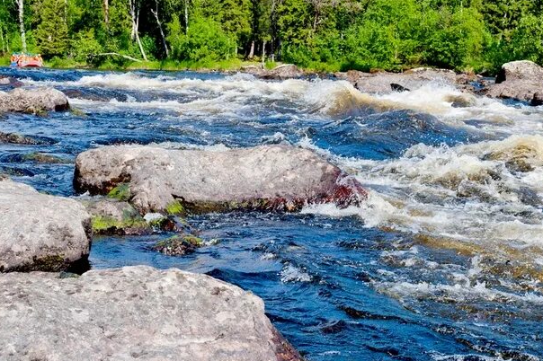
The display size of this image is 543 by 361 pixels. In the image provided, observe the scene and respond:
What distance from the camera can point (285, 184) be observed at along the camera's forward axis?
14154 mm

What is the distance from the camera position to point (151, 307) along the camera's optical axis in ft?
22.5

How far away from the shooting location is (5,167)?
1703 centimetres

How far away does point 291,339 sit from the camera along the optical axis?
27.4 ft

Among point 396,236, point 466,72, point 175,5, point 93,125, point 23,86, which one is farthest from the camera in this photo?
point 175,5

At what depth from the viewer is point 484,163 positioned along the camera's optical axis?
16691 millimetres

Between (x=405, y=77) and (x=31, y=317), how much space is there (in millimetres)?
41661

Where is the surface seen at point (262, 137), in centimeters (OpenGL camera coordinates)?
(-27, 130, -2331)

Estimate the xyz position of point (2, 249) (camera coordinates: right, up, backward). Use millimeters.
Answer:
(-3279, -834, -9572)

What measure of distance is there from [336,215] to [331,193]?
654 millimetres

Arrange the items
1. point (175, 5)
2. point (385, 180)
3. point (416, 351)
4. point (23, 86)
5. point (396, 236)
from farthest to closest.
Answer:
1. point (175, 5)
2. point (23, 86)
3. point (385, 180)
4. point (396, 236)
5. point (416, 351)

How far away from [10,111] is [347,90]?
12.9 meters

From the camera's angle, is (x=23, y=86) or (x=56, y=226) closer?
(x=56, y=226)

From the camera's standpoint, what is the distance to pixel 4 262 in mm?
9520

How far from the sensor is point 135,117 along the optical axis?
2823 centimetres

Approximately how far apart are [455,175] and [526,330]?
7800mm

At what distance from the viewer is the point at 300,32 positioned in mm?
63781

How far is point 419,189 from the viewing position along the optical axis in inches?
610

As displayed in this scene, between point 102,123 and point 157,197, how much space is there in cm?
1345

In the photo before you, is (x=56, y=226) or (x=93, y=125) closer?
(x=56, y=226)

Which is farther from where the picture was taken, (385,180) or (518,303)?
(385,180)

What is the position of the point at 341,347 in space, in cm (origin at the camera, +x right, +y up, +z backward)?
(74, -176, -814)

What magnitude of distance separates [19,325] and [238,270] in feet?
14.8
